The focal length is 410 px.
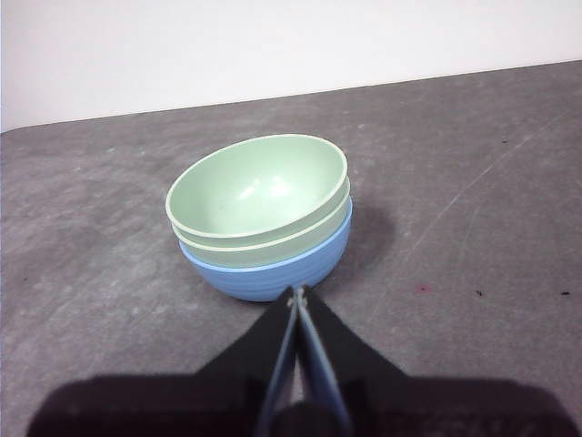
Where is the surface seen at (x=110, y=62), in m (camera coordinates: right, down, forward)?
(-0.368, -0.303, 0.808)

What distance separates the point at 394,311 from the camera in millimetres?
285

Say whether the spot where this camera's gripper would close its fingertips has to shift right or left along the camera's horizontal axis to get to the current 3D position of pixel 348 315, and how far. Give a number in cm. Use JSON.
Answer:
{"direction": "right", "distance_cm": 3.6}

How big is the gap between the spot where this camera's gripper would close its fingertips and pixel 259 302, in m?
0.19

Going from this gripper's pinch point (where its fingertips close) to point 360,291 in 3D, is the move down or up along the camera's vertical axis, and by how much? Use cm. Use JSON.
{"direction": "down", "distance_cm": 3.0}

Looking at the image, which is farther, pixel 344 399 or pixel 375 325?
pixel 375 325

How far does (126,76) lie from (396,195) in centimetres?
65.3

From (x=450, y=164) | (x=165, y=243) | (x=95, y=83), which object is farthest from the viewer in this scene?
(x=95, y=83)

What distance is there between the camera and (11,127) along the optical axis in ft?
3.11

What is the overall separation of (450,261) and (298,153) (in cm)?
14.9

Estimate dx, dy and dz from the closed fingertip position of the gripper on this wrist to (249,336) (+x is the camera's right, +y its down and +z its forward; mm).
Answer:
(-11, 2, -38)

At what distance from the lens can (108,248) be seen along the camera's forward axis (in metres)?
0.42

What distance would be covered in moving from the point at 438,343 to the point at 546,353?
0.195 ft

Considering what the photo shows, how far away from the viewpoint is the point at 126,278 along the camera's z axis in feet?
1.23

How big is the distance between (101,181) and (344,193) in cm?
43.4

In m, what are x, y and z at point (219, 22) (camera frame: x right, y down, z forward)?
(-0.138, -0.343, 0.725)

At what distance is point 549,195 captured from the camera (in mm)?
363

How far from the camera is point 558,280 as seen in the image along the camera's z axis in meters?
0.28

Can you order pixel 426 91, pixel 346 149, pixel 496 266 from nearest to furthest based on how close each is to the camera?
pixel 496 266 < pixel 346 149 < pixel 426 91

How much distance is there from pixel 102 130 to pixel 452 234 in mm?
710

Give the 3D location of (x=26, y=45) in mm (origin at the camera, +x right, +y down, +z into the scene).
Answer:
(-545, -344, 823)

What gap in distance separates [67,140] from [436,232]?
723 millimetres

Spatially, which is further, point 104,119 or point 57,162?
point 104,119

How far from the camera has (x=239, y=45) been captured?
74.1cm

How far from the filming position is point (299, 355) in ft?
0.39

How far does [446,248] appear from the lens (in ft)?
1.08

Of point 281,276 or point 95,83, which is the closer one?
point 281,276
